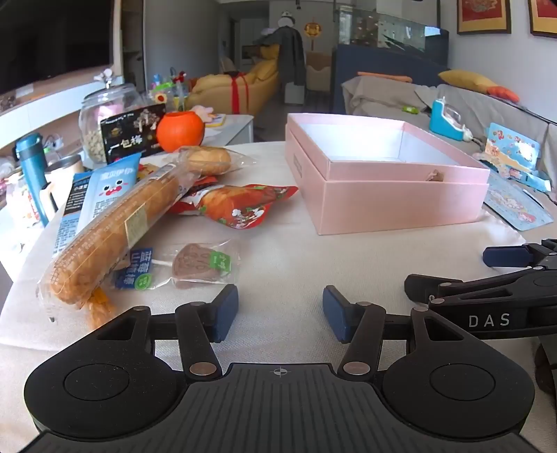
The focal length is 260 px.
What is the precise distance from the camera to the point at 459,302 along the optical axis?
0.10 meters

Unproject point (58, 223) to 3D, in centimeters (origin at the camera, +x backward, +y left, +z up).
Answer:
(-23.0, 26.8, 0.8)

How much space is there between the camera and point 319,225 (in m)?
0.22

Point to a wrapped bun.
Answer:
(208, 160)

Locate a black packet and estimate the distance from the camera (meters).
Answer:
[134,136], 0.697 meters

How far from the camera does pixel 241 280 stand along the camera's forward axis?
0.575 feet

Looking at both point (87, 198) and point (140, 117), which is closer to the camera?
point (87, 198)

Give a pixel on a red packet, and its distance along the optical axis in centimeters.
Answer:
(240, 206), 21.8 centimeters

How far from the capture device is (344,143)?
0.38m

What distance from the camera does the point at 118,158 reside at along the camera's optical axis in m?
0.68

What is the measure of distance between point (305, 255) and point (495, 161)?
2.772ft

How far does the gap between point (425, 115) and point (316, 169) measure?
1611mm

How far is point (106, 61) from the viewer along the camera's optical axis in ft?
5.22

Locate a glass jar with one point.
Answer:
(102, 115)

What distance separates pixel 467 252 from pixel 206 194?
0.823ft

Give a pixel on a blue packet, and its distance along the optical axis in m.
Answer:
[104, 188], 0.208 m

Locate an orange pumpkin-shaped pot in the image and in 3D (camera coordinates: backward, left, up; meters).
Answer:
(180, 130), at (-0.675, 0.287, 0.286)

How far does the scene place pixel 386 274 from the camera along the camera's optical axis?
181 mm

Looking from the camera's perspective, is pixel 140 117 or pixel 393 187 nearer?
pixel 393 187

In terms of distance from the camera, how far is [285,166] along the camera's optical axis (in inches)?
13.56

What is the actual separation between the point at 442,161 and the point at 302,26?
5844 mm

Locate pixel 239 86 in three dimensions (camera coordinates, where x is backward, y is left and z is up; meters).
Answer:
(-1.690, 0.299, 1.054)

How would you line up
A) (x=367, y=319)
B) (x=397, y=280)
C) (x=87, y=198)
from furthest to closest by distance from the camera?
(x=87, y=198)
(x=397, y=280)
(x=367, y=319)
